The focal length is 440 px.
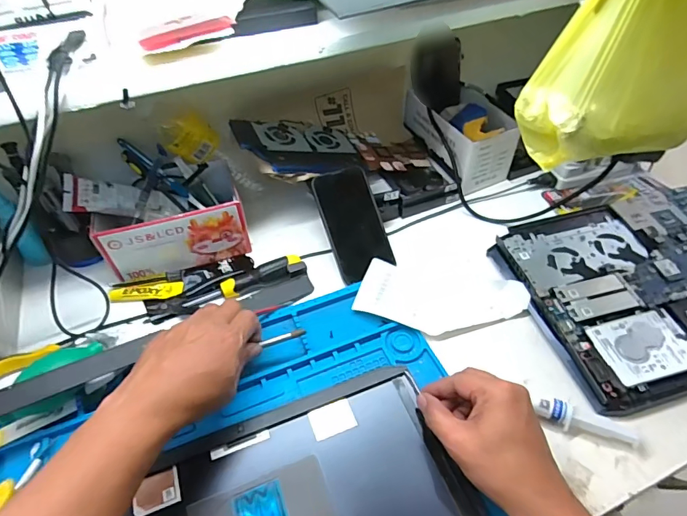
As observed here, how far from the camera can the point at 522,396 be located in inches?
14.63

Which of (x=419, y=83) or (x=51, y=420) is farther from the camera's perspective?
(x=419, y=83)

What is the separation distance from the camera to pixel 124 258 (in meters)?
0.542

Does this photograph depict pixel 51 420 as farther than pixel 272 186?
No

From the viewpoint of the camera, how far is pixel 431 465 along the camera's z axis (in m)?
0.408

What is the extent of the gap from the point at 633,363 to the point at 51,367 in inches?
23.47

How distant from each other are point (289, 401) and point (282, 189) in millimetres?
325

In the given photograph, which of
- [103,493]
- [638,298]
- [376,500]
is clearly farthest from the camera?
[638,298]

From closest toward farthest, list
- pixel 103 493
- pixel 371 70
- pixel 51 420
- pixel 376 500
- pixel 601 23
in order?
1. pixel 103 493
2. pixel 601 23
3. pixel 376 500
4. pixel 51 420
5. pixel 371 70

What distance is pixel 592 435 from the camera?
1.409ft

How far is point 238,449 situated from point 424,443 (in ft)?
0.588

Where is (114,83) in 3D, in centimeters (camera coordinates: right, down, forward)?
(-20.4, -15.5, 38.7)

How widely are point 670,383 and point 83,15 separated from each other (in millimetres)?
661

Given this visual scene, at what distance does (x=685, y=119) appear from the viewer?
15.57 inches

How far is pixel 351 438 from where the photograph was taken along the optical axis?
42.6 cm

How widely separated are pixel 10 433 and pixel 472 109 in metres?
0.713

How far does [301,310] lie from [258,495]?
8.11 inches

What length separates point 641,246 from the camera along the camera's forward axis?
0.559 m

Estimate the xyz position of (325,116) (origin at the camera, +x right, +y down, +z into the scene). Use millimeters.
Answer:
(-27, -213, 658)

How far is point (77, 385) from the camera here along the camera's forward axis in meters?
0.457

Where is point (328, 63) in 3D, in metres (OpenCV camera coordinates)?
(-0.022, -0.281, 0.629)

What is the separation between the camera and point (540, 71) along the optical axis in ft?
1.296
